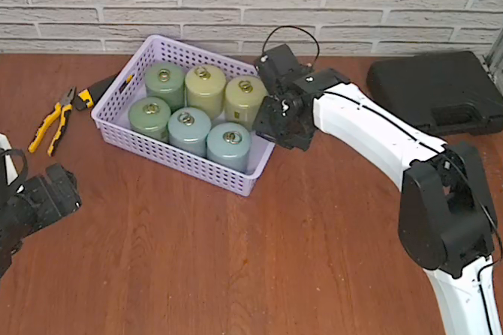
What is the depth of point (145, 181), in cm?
102.4
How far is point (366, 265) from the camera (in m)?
0.925
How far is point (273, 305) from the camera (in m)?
0.882
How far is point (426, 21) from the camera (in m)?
1.195
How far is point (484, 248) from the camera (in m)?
0.608
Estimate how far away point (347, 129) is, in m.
0.687
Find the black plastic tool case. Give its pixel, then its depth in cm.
(450, 94), 108.9 cm
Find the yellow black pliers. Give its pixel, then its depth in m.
(73, 100), 1.128 m
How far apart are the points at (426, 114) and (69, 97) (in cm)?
71.8
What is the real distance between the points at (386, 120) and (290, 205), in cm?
37.6
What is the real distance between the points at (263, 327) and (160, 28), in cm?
66.3
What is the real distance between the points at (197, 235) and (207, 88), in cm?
28.6
